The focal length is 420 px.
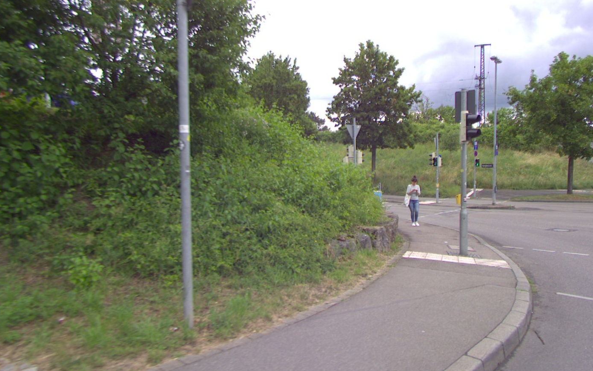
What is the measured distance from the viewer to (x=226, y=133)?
308 inches

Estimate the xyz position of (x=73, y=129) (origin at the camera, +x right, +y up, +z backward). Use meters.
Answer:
(-3.53, 0.86, -6.80)

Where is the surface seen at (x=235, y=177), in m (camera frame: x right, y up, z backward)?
(-0.91, 0.12, -6.36)

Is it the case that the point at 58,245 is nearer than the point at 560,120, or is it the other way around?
the point at 58,245

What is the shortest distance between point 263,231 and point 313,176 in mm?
2152

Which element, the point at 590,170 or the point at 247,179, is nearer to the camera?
the point at 247,179

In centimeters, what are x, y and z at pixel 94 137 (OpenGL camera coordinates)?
(-312, 72, -662)

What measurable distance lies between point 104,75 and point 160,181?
59.7 inches

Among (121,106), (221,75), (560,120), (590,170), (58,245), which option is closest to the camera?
(58,245)

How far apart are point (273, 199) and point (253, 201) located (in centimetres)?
31

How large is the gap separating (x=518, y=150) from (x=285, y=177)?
50.0m

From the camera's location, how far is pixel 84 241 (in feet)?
15.6

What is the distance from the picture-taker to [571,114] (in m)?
30.4

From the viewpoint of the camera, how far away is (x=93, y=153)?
6421mm

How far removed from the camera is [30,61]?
444cm

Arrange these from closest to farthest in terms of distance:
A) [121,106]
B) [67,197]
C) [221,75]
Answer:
[67,197] < [121,106] < [221,75]

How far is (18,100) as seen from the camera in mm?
5805

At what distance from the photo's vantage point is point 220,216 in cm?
544

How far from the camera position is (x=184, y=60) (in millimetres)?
3472

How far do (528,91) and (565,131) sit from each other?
3683 mm

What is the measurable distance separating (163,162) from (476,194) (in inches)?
1186

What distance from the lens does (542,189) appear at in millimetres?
34023

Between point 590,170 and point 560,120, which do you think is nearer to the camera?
point 560,120
